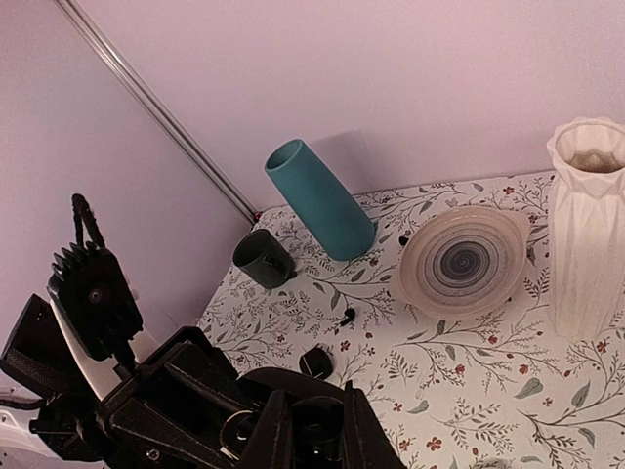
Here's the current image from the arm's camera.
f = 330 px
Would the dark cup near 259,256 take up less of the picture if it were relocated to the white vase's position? no
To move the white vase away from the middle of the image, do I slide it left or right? right
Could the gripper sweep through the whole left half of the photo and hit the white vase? no
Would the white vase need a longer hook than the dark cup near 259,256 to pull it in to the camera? no
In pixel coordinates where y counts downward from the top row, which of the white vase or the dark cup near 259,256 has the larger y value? the dark cup
